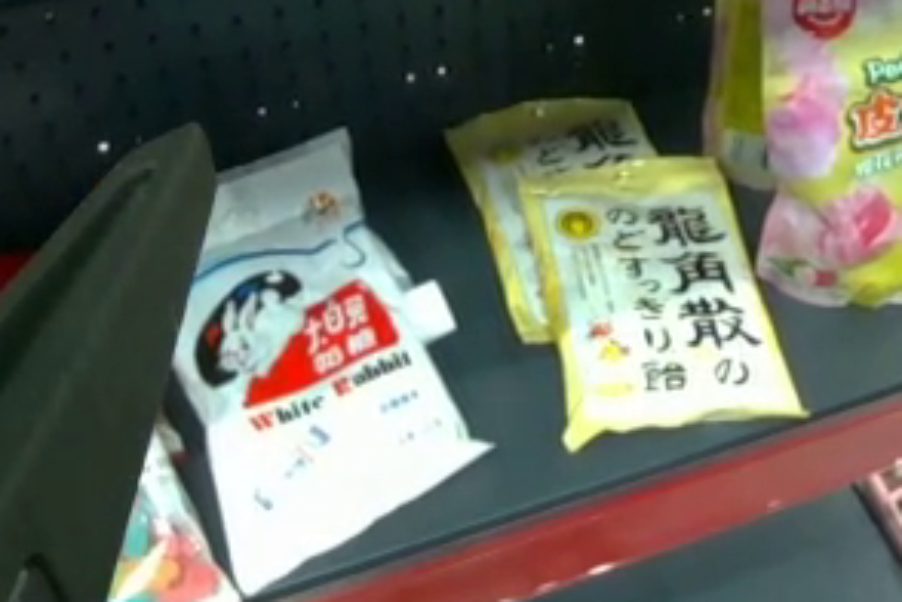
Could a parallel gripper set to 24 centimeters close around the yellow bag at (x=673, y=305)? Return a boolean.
true
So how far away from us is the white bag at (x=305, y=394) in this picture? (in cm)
51.8 centimeters
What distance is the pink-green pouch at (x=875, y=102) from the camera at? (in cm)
52.9 centimeters
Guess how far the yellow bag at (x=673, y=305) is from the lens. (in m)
0.573 meters
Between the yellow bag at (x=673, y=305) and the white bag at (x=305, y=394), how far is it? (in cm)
20.8 centimeters
